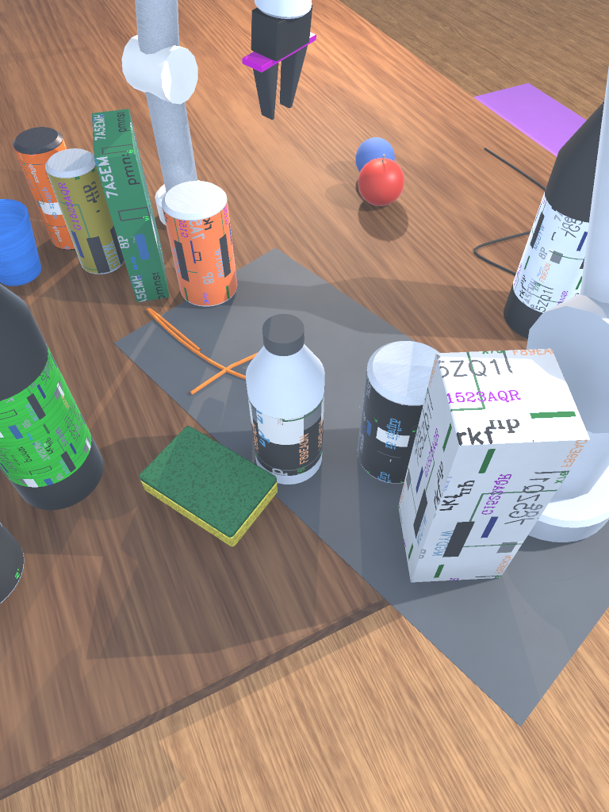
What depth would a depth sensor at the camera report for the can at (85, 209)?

25.5 inches

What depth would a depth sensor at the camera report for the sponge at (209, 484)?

20.2 inches

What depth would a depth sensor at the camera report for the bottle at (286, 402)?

17.6 inches

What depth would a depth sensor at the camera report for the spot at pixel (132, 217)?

23.8 inches

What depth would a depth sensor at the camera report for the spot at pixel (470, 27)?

115.6 inches

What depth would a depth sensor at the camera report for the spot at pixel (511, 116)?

63.6 inches

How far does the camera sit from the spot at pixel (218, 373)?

24.3 inches

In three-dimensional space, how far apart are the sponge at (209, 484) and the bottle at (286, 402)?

4.6 inches

